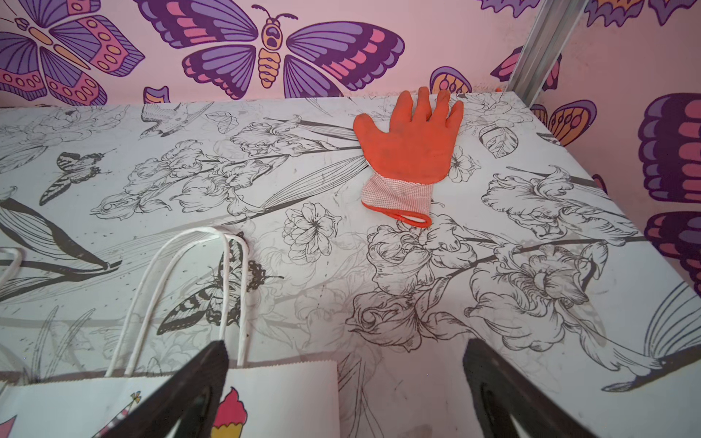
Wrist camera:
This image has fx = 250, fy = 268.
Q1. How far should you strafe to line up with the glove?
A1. Right: 0.068 m.

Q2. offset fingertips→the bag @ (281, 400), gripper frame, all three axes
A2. Left: 0.039 m, then down: 0.071 m, then forward: 0.023 m.

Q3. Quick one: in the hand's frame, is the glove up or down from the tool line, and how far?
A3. Up: 0.022 m.

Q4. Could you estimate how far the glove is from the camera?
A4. 0.273 m.

